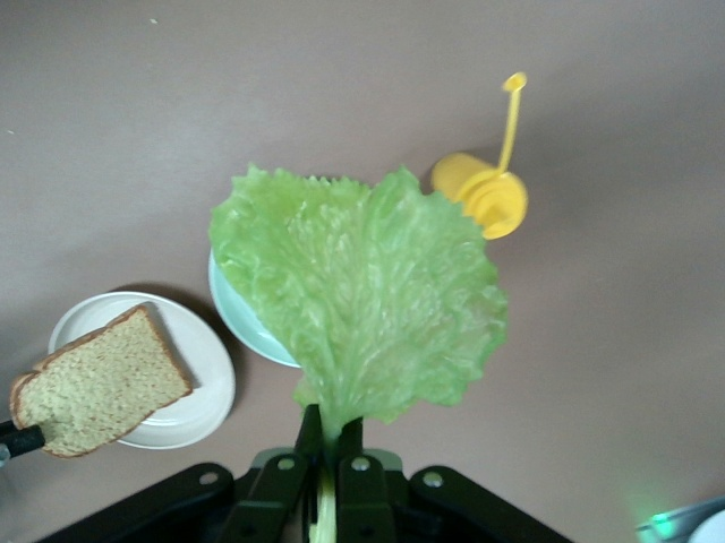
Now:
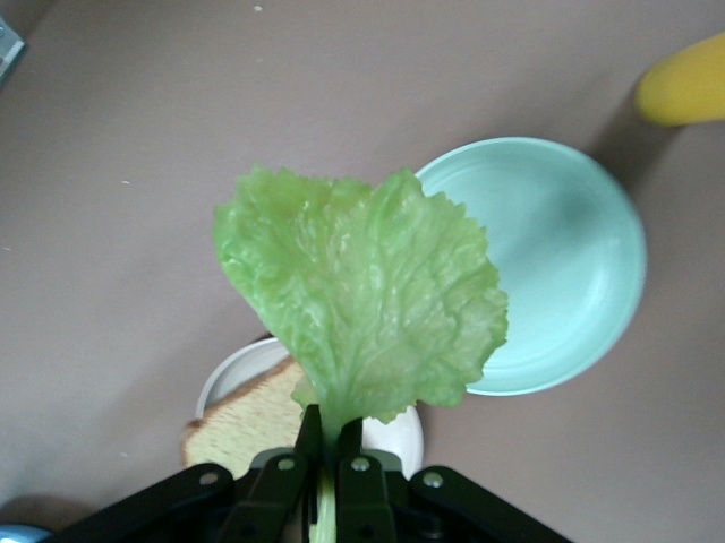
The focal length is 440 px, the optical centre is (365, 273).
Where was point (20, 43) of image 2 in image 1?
out of view
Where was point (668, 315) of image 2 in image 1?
hidden
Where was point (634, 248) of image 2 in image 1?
hidden
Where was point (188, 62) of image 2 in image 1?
[83, 46]
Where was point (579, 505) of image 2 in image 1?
hidden
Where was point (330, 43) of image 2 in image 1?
[210, 68]
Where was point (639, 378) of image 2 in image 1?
hidden
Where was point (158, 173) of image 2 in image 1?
[42, 132]
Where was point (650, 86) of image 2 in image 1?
[435, 172]
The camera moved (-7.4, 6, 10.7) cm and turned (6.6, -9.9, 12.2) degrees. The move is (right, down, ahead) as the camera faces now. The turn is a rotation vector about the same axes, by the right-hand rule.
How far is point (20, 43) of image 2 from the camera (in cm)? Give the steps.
In image 1: out of view, so can't triangulate
Depth by eye ≈ 34.7 cm
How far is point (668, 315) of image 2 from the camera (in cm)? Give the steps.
In image 1: hidden, so can't triangulate
Depth by eye ≈ 34.5 cm
